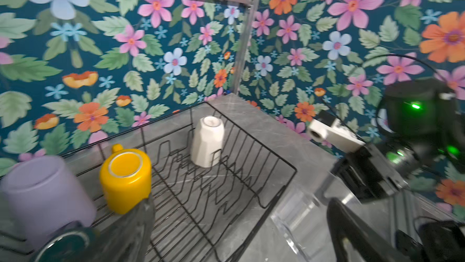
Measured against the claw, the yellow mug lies left.
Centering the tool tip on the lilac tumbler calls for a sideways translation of 270 mm left.
